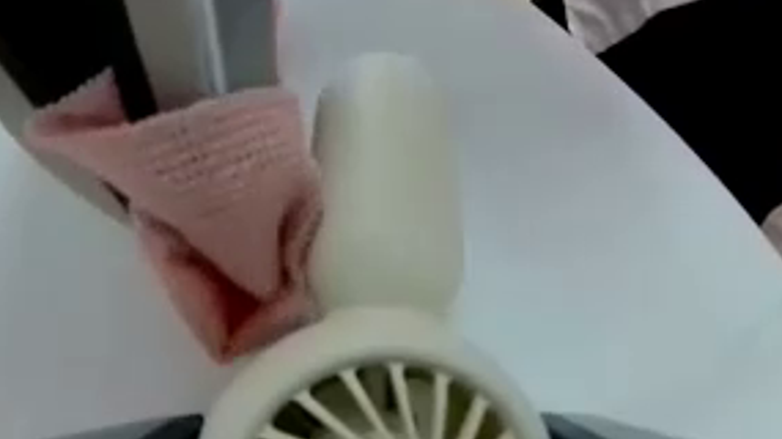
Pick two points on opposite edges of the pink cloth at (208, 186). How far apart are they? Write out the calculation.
Actual size ≈ 4.0 cm
Edge pixels: (142, 243), (298, 110)
Size in pixels = √((298 − 142)² + (243 − 110)²) = 205 px
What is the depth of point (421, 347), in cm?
8.7
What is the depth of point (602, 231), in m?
0.141
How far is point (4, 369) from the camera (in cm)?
9.7
